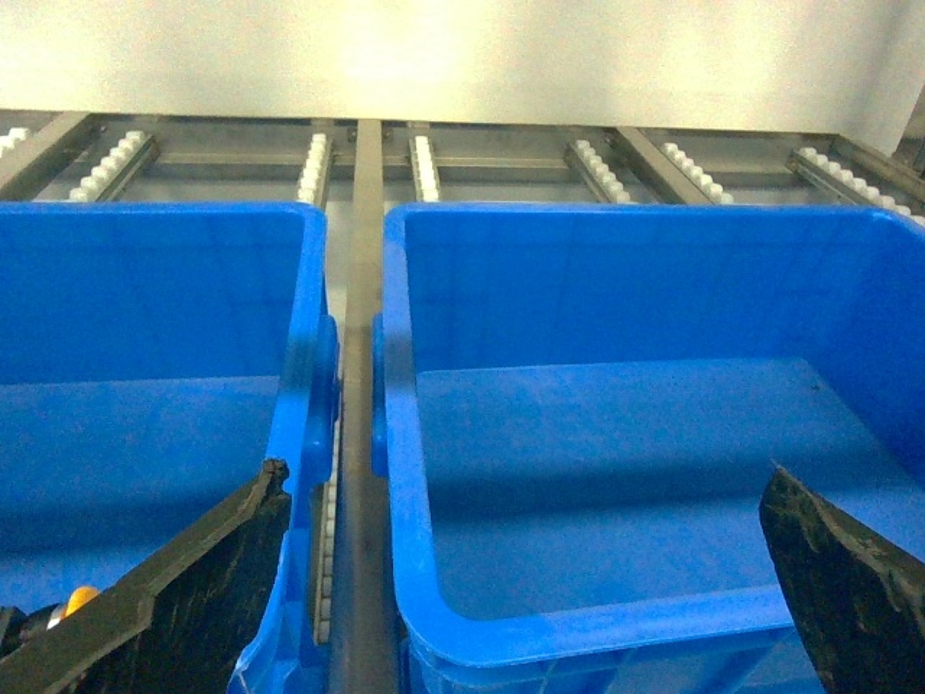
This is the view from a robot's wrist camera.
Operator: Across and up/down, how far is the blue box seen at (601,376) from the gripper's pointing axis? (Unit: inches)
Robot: Move the gripper 3.9 inches to the right and 8.2 inches down.
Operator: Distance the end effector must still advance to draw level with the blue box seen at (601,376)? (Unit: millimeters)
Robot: It's 379 millimeters.
